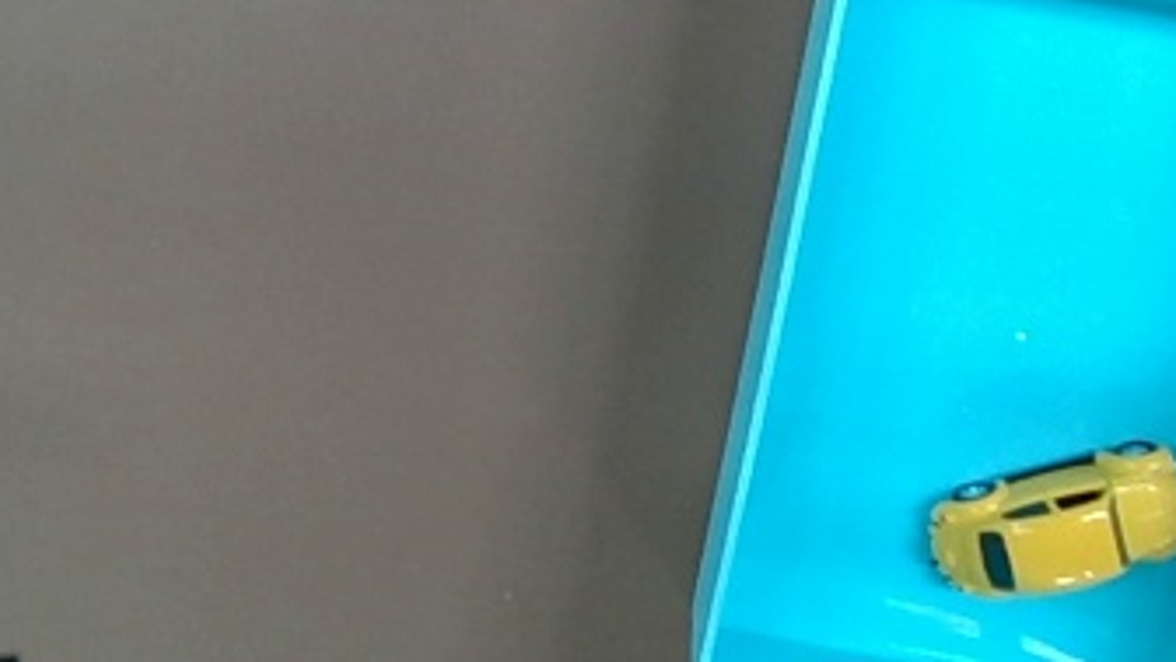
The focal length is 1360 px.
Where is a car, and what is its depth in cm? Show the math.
Pixel: (1069, 523)
Edges: (1045, 463), (1077, 589)
Size in pixels = √((1077 - 1045)² + (589 - 463)²) = 130 px
Physical size ≈ 5.1 cm
Distance = focal length · physical size / size in pixels = 1360 · 5.1 / 130 = 53.4 cm
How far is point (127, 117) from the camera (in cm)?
57.3
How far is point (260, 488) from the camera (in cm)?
59.6
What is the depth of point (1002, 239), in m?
0.56
